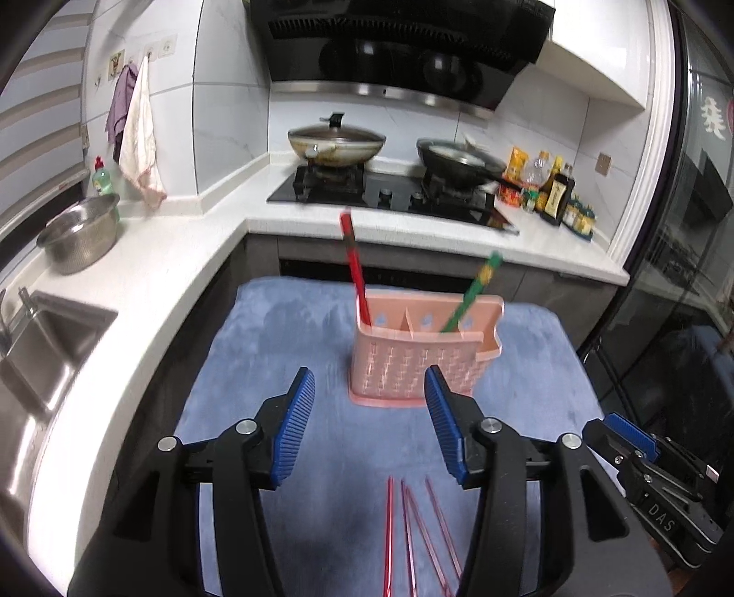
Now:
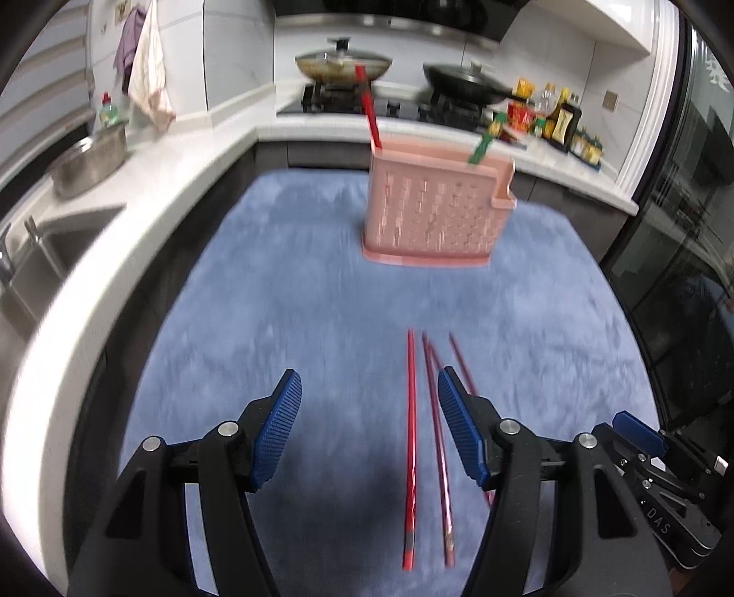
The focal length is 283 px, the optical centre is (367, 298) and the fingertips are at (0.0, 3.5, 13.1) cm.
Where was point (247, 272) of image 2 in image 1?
[240, 411]
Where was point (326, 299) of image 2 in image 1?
[314, 446]
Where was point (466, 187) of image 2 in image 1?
[449, 350]
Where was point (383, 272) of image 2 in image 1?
[368, 416]
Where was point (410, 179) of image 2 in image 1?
[393, 349]
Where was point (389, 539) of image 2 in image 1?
out of view
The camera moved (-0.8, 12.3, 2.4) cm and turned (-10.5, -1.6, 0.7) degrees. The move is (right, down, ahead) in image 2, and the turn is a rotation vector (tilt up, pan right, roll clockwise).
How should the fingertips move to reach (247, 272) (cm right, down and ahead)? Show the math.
Same point in image 1: (240, 411)
Lens distortion: too large to triangulate
Depth by eye ≈ 33.3 cm
Right of the camera ≈ -15.2 cm
Down from the camera ≈ -3.3 cm
From the fingertips = (right, down, depth) - fingertips = (-15.2, -3.3, 33.3) - (0.0, 3.5, 13.1) = (-15.2, -6.8, 20.2) cm
Between the fingers? no
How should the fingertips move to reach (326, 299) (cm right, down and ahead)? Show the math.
Same point in image 1: (314, 446)
Lens distortion: too large to triangulate
Depth by eye ≈ 31.6 cm
Right of the camera ≈ -4.7 cm
Down from the camera ≈ 0.2 cm
From the fingertips = (right, down, depth) - fingertips = (-4.7, 0.2, 31.6) - (0.0, 3.5, 13.1) = (-4.7, -3.3, 18.5) cm
Between the fingers? no
